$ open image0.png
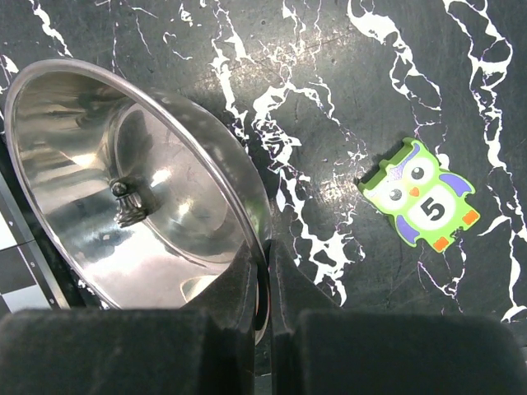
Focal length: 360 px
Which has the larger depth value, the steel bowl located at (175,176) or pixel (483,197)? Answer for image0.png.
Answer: Pixel (483,197), it's more distant.
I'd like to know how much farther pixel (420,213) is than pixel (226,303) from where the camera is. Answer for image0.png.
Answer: Pixel (420,213) is 14.9 cm farther back.
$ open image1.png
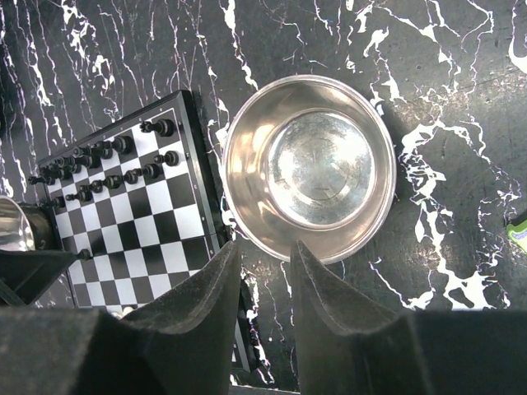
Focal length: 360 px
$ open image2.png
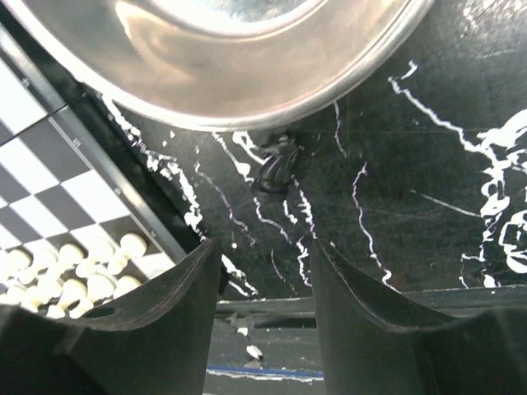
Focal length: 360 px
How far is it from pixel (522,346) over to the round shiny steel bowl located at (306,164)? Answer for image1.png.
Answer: It comes to 27.1 cm.
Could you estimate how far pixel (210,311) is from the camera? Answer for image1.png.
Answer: It's roughly 7.6 cm from the lens.
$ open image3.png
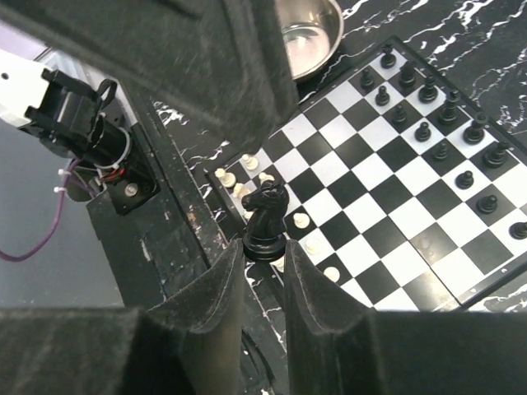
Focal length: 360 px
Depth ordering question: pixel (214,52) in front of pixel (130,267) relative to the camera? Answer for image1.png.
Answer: yes
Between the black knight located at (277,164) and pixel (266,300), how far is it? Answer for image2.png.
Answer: Just about 12.1 cm.
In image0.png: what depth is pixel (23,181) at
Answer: Approximately 17.0 cm.
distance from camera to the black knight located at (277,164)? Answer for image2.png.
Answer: About 16.0 cm.
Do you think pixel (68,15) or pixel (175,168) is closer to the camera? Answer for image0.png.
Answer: The nearer one is pixel (175,168).
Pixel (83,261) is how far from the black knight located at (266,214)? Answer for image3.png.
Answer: roughly 43.6 cm
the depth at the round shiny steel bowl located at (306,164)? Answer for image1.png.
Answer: I'd say 29.9 cm.
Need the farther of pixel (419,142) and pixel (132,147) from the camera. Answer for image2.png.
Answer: It's pixel (132,147).
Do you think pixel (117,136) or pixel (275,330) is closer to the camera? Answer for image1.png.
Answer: Pixel (275,330).
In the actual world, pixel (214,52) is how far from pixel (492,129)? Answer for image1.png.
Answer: My estimate is 23.9 cm.
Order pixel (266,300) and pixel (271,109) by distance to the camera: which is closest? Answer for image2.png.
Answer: Looks like pixel (271,109).
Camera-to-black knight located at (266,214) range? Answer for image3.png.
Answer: Approximately 13.7 cm.
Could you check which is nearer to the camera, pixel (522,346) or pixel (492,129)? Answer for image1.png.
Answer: That's pixel (522,346).
